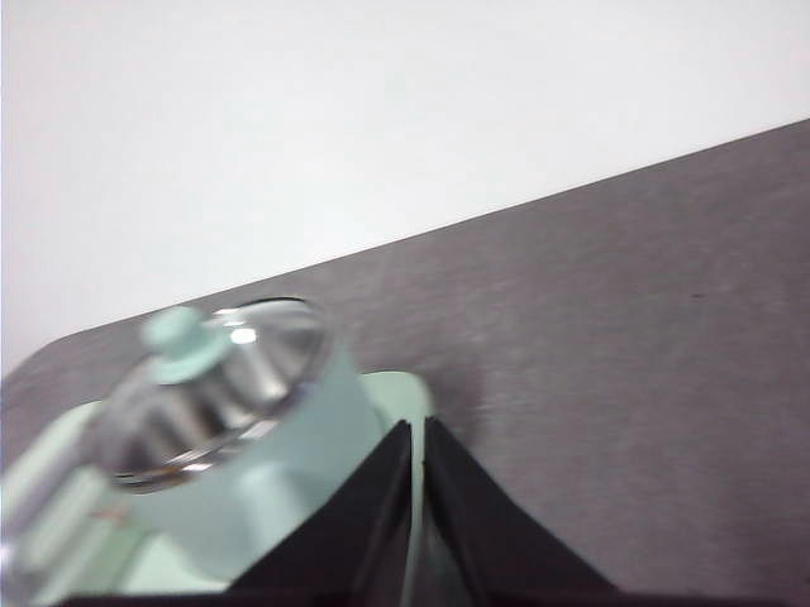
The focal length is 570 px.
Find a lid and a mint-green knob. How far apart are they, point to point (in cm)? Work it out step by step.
Lid: pixel (220, 378), depth ≈ 33.5 cm
Mint-green knob: pixel (186, 347), depth ≈ 31.7 cm
Offset across the image ≈ 2.4 cm
Depth offset = 33.5 - 31.7 = 1.8 cm
Distance = √(offset across the image² + depth offset²) = √(2.4² + 1.8²) = 3.0 cm
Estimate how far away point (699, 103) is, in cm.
64.8
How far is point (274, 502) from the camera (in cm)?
27.2
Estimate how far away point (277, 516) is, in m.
0.26
